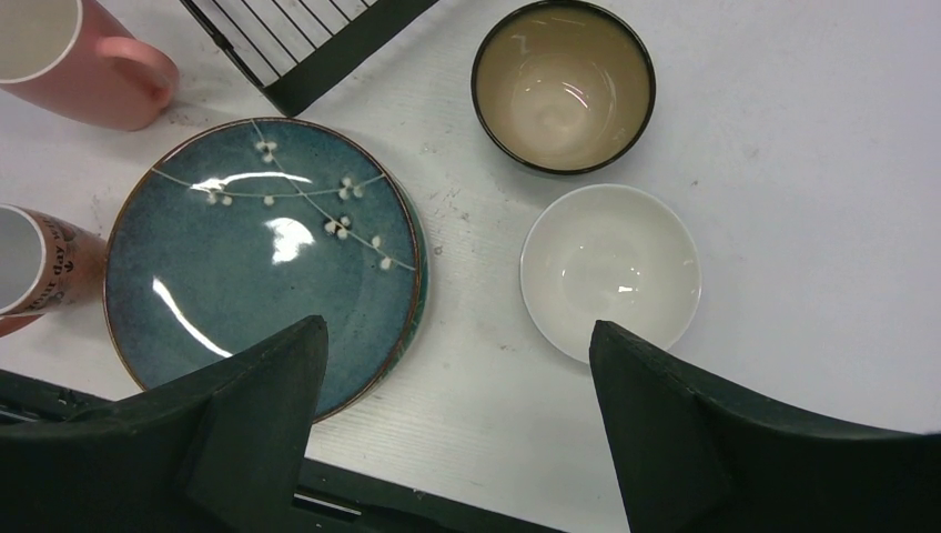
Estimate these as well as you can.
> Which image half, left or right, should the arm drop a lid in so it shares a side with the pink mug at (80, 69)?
left
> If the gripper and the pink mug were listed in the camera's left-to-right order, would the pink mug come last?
no
